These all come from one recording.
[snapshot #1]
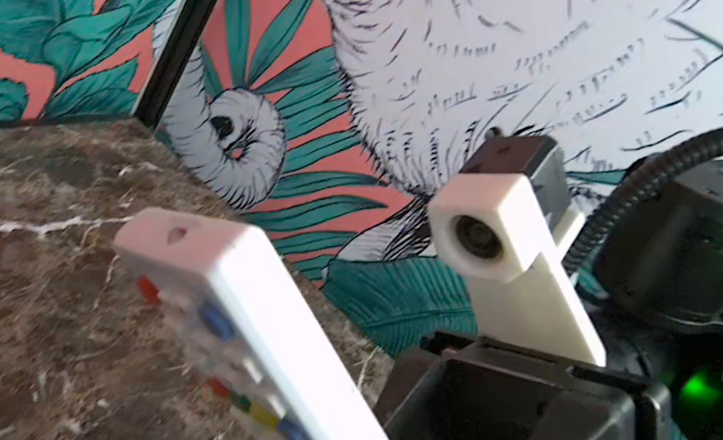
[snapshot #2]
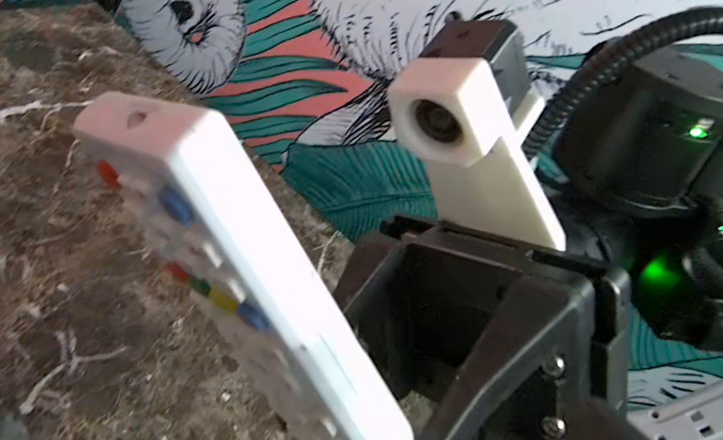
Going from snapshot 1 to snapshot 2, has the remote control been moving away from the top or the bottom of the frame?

the bottom

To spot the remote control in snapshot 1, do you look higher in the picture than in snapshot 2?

no

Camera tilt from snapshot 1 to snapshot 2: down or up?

down

